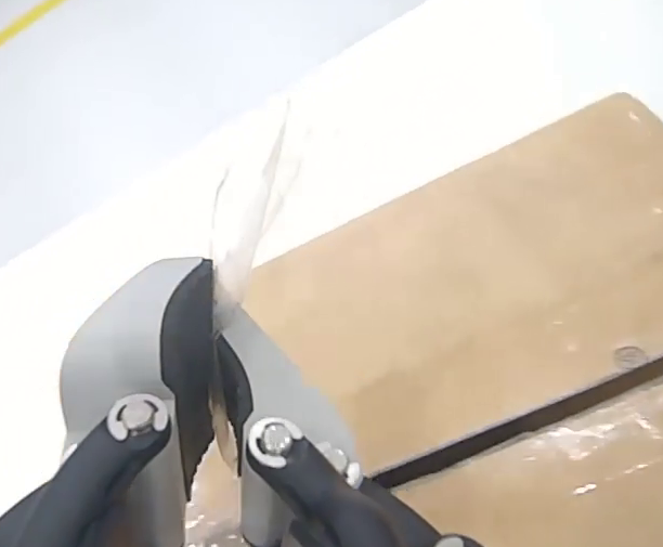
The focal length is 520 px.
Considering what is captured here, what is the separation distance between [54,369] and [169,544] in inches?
16.95

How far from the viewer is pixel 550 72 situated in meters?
0.50

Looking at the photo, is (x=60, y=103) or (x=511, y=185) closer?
(x=511, y=185)

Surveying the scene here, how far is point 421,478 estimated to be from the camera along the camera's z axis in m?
0.21

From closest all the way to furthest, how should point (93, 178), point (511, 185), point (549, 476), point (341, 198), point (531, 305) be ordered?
point (549, 476)
point (531, 305)
point (511, 185)
point (341, 198)
point (93, 178)

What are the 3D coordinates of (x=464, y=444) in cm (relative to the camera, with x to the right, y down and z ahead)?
(5.2, 6.8, 21.6)

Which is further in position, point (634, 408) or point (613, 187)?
point (613, 187)

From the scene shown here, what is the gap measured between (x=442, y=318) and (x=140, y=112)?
4.838 feet

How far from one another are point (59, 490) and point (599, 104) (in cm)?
29.5

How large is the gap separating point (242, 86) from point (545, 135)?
131.0 cm

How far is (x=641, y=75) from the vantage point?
48.4 centimetres

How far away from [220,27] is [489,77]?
1.32m

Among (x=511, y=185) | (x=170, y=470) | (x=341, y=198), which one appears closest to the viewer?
(x=170, y=470)

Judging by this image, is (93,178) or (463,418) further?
(93,178)

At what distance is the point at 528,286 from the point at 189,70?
1.51m

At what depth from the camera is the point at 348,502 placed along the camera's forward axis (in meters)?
0.08

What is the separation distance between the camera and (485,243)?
0.26 meters

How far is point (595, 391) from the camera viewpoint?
215 millimetres

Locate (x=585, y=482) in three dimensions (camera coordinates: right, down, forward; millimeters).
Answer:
(92, 76, 204)

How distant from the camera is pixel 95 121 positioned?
4.934ft

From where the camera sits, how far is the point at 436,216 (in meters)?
0.27

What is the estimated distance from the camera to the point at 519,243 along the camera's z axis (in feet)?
0.83

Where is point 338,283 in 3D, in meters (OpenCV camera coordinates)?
(0.003, 0.005, 0.261)
